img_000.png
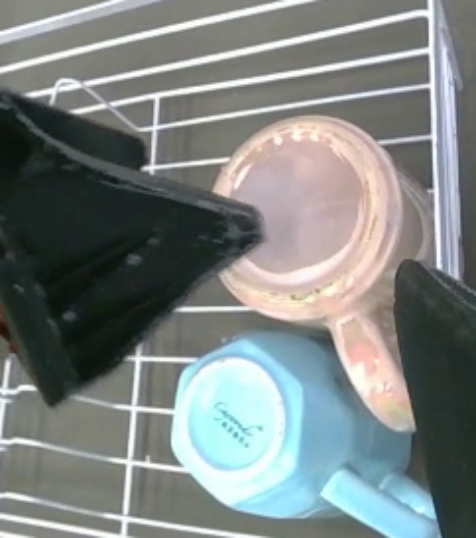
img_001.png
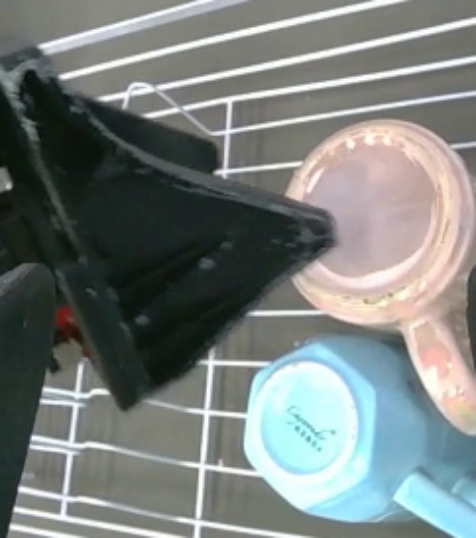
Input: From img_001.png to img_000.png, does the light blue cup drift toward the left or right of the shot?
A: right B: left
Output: B
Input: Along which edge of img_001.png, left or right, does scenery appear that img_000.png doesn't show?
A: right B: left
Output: B
